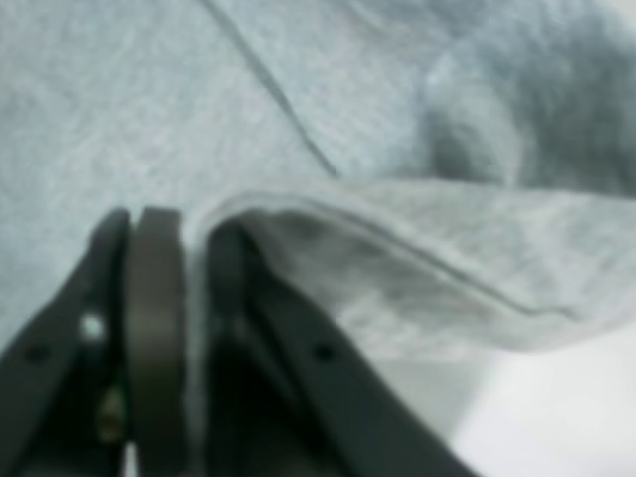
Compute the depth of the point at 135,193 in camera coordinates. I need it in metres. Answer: About 0.294 metres.
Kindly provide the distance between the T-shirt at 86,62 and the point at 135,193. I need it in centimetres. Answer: The distance is about 8.4 centimetres.
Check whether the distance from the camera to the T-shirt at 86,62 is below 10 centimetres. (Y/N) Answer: N
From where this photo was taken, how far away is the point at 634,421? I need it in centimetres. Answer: Its depth is about 19.7 centimetres.
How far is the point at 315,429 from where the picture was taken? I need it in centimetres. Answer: About 7.4 centimetres.
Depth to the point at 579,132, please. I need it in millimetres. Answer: 216 millimetres from the camera.
